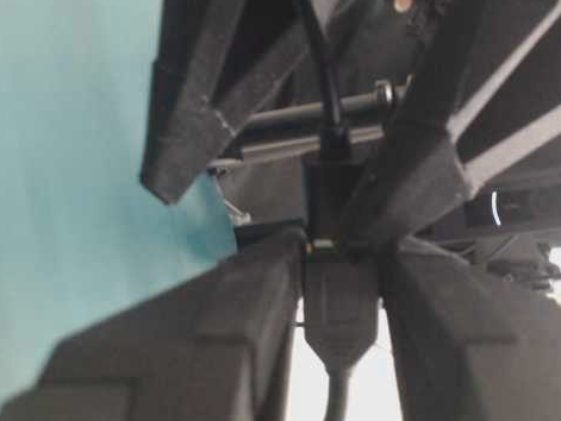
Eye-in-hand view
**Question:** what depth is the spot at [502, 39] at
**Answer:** about 11.4 cm

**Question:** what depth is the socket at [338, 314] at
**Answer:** about 15.8 cm

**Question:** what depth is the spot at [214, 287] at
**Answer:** about 10.3 cm

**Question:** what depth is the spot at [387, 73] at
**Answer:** about 93.3 cm

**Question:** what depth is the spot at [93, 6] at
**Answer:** about 40.2 cm

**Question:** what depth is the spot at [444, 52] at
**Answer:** about 11.9 cm

